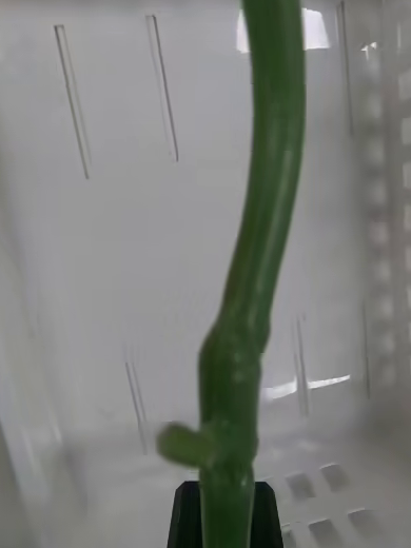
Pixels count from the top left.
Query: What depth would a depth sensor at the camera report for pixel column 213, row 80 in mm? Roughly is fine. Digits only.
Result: 230
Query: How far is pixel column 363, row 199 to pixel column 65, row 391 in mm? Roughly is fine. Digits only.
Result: 215
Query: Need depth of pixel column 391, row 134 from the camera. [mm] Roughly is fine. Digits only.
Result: 246
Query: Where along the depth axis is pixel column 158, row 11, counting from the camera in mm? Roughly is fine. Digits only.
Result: 218
